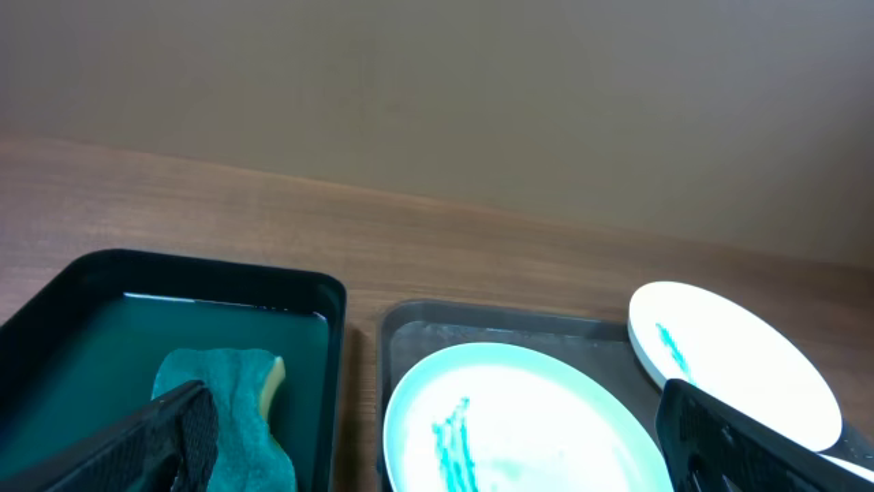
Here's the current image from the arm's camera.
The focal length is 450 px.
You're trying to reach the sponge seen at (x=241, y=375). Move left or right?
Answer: Should be left.
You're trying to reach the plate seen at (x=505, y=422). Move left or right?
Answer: Should be right.
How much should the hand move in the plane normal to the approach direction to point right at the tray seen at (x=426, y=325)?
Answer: It's 0.9 centimeters left and 16.0 centimeters down in the gripper's frame.
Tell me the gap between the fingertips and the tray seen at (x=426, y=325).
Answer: It measures 29.3 centimeters.
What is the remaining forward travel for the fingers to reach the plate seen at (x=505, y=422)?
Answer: 15.3 centimeters forward.
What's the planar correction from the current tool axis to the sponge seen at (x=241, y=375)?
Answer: Go 11.4 centimeters left and 10.9 centimeters down.
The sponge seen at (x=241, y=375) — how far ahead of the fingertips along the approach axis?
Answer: Roughly 12.8 centimeters.
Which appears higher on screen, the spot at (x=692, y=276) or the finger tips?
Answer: The spot at (x=692, y=276) is higher in the camera image.
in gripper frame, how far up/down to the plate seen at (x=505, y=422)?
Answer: Move 17.5 centimeters down.
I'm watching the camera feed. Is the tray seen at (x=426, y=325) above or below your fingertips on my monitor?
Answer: The tray seen at (x=426, y=325) appears above the fingertips in the picture.
